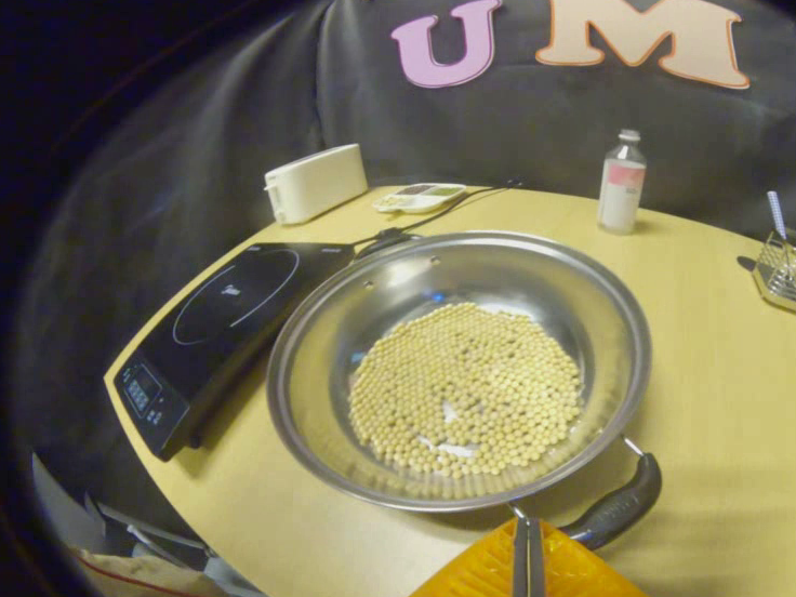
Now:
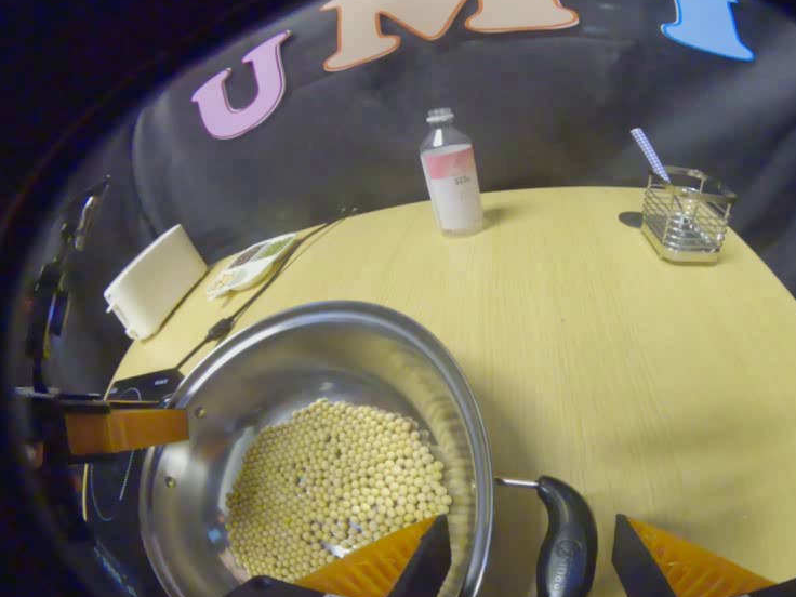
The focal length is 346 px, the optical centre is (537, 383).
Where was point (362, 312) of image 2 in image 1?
[573, 256]
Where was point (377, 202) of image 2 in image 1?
[542, 185]
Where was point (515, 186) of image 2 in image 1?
[661, 209]
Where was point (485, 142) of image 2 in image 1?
[651, 166]
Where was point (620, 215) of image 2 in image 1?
[738, 257]
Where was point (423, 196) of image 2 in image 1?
[590, 193]
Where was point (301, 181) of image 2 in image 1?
[481, 144]
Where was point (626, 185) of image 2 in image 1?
[750, 236]
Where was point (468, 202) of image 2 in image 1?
[628, 209]
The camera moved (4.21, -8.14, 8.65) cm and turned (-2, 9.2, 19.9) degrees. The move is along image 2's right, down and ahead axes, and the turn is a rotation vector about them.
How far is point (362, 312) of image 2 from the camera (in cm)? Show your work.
Same point in image 1: (573, 256)
Lens distortion: too large to triangulate
Estimated depth ≈ 19.5 cm
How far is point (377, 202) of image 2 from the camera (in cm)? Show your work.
Same point in image 1: (542, 185)
Lens distortion: too large to triangulate
Estimated depth ≈ 51.2 cm
